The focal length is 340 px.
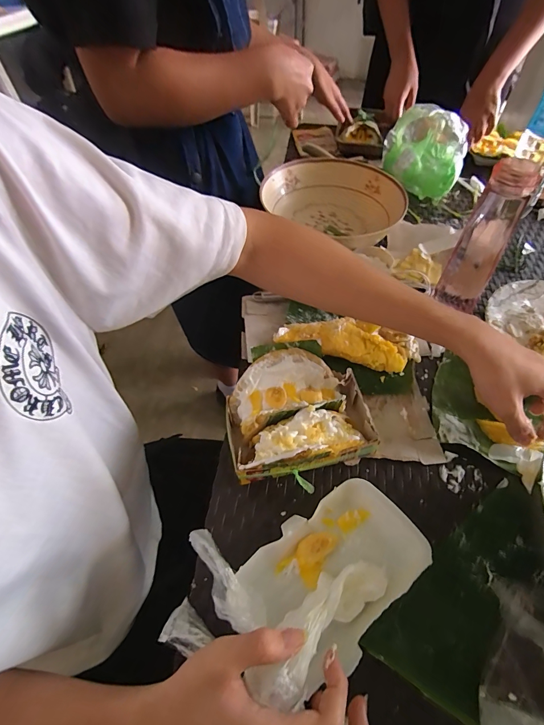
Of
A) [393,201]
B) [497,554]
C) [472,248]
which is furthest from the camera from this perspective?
[393,201]

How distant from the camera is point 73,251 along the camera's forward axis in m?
0.279

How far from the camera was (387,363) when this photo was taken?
0.449 meters

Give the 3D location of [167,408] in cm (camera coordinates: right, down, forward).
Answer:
(-38.6, 19.7, 130.8)

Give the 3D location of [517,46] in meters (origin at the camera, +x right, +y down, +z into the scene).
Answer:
(0.542, -0.665, 0.824)

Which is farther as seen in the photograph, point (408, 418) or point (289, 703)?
point (408, 418)

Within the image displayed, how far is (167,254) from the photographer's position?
1.051 ft

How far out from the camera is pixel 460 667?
23.6cm

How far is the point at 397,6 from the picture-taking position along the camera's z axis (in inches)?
34.44

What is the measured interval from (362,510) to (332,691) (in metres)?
0.162

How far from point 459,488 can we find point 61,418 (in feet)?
1.298

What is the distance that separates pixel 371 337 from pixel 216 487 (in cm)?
28.2

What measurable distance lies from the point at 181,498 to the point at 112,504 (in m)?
0.215

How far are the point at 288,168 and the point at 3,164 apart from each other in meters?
0.550

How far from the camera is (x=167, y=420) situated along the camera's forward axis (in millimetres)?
1251

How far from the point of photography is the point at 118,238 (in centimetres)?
29.0

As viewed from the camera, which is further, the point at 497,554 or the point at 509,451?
the point at 509,451

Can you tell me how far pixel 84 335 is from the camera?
345mm

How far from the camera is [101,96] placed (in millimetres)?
505

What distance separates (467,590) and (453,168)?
0.765 metres

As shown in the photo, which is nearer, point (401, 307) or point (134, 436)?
point (401, 307)

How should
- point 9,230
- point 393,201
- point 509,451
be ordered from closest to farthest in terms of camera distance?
1. point 9,230
2. point 509,451
3. point 393,201

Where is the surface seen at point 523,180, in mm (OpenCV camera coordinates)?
(272, -186, 379)
